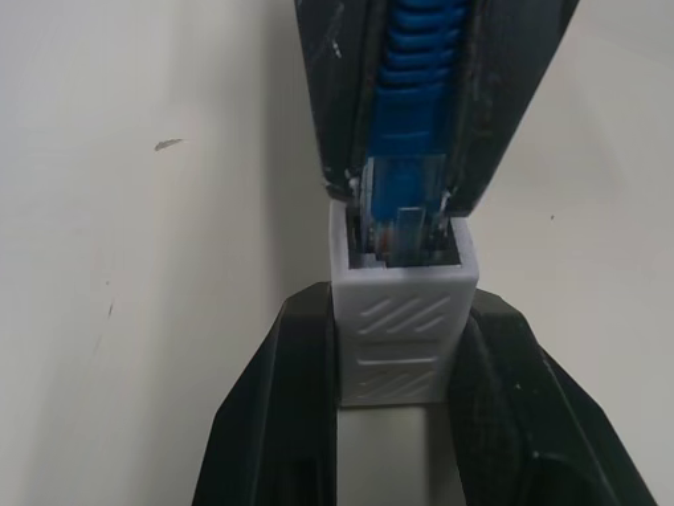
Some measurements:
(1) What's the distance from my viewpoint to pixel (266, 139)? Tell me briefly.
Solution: Maybe 0.128 m.
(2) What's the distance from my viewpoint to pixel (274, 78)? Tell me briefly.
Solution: Maybe 0.139 m.
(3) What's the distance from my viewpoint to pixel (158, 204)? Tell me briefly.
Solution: Maybe 0.118 m.
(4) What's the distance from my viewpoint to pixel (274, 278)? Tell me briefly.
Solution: Maybe 0.106 m.
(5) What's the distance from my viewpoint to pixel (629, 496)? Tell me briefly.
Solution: Maybe 0.055 m.
